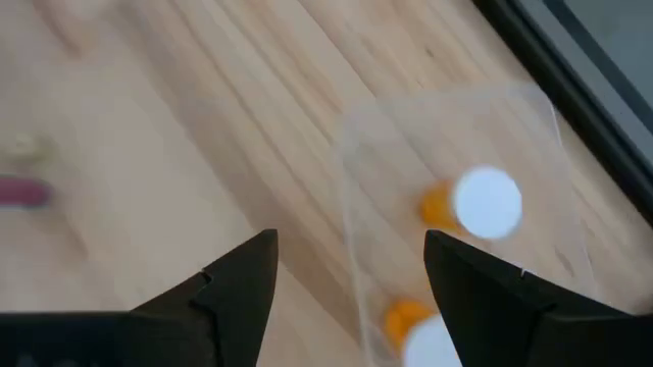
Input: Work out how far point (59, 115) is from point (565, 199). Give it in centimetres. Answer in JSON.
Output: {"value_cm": 43}
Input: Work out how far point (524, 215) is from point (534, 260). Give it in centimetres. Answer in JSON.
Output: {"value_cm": 4}
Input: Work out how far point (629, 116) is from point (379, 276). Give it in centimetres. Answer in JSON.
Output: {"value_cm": 27}
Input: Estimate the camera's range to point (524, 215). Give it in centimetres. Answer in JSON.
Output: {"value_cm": 28}
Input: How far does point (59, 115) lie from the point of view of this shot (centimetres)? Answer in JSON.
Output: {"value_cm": 26}
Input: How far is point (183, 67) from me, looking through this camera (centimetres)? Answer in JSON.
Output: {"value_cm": 27}
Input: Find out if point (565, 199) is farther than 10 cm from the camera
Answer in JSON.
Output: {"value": true}
